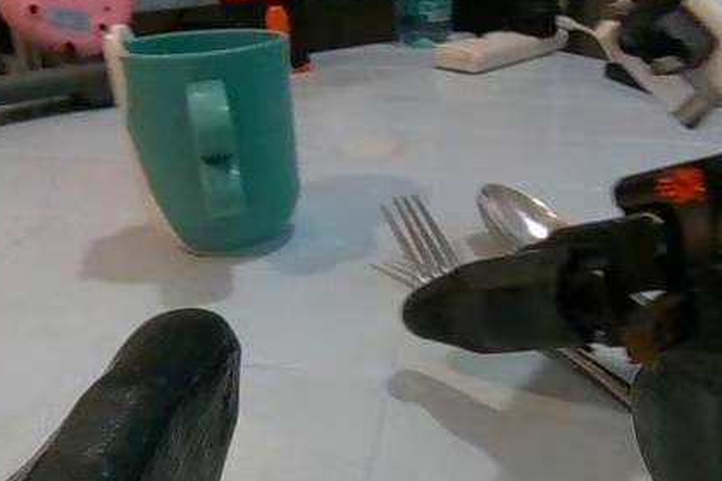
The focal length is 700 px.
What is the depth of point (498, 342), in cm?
22.5
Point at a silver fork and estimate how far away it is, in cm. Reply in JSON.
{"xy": [431, 254], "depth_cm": 33.0}
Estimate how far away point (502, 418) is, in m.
0.232
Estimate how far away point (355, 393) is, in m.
0.245
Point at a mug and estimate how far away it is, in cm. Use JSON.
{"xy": [205, 95], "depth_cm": 28.4}
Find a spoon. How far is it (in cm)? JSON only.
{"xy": [519, 219], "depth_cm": 32.5}
